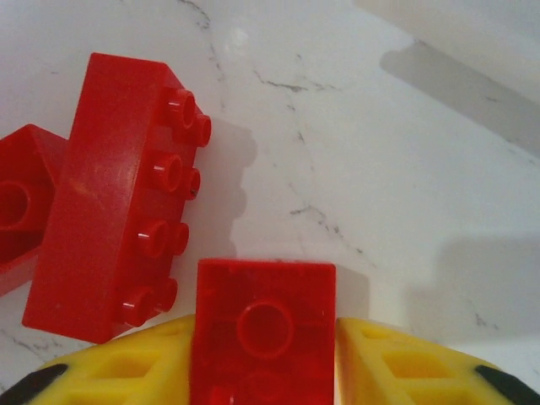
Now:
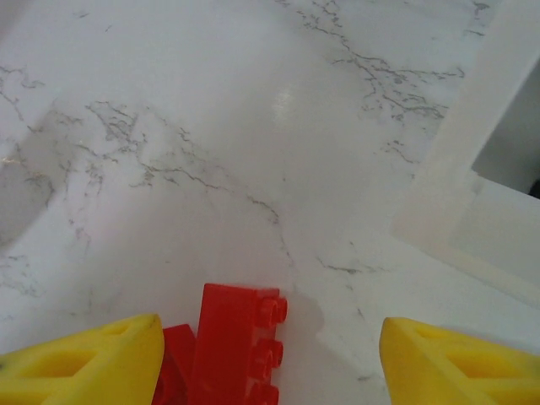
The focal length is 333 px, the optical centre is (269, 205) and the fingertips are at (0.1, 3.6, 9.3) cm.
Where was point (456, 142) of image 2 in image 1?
out of view
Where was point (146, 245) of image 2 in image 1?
[22, 51]
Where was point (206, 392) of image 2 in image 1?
[78, 191]
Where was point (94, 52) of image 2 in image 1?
out of view
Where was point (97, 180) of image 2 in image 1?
out of view
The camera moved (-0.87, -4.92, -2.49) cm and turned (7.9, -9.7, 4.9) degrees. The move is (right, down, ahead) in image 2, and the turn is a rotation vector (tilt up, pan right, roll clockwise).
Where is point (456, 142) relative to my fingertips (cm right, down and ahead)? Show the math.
Match in image 1: out of view, so can't triangulate
Depth ≈ 7.8 cm
Right of the camera = (x - centre x) · depth / focal length = (456 - 269) · 7.8 / 333 = 4.4 cm
Down from the camera = (y - centre y) · depth / focal length = (142 - 205) · 7.8 / 333 = -1.5 cm
From the fingertips = (right, down, depth) - fingertips = (4.4, -1.5, 7.8) - (0.1, 3.6, 9.3) = (4.3, -5.1, -1.5) cm
Would closing now pinch that exact spot? no
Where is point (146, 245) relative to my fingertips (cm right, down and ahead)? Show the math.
Match in image 1: (22, 51)
Lens distortion: small
Corrected for the turn = (22, 51) rotated by (-7.9, 9.7, -4.9) degrees = (100, 132)
Shift in y = 132 - 245 = -113 px
Pixels from centre = 132 - 205 = -73 px
Depth = (focal length · move down - pixels from centre · move ahead) / shift = (333 · (-4.92) - (-73) · (-2.49)) / (-113) = (-1638.36 - 181.77) / (-113) = -1820.13 / (-113) = 16.1 cm
Right of the camera = (x - centre x) · depth / focal length = (146 - 269) · 16.1 / 333 = -5.9 cm
Down from the camera = (y - centre y) · depth / focal length = (245 - 205) · 16.1 / 333 = 1.9 cm
From the fingertips = (right, down, depth) - fingertips = (-5.9, 1.9, 16.1) - (0.1, 3.6, 9.3) = (-6.0, -1.7, 6.8) cm
Would closing now pinch that exact spot? no
